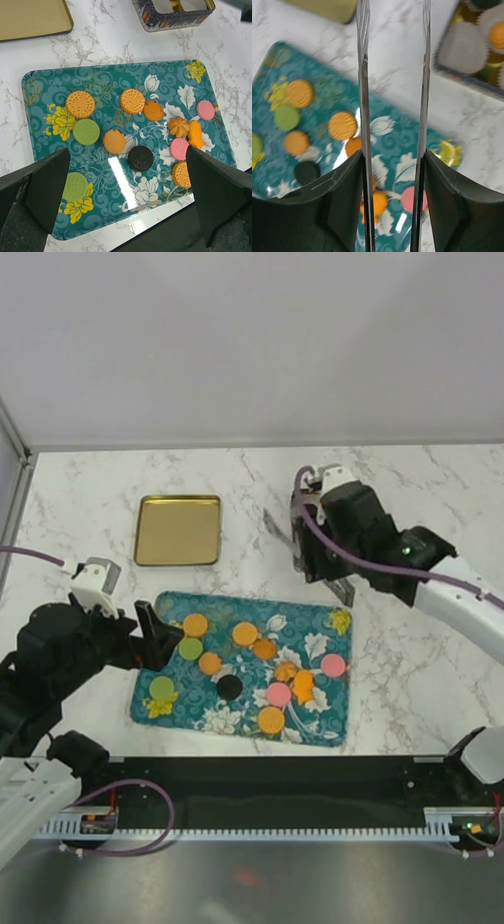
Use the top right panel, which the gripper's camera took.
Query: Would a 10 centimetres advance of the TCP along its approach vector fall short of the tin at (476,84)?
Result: Yes.
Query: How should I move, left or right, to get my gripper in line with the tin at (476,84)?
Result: Right.
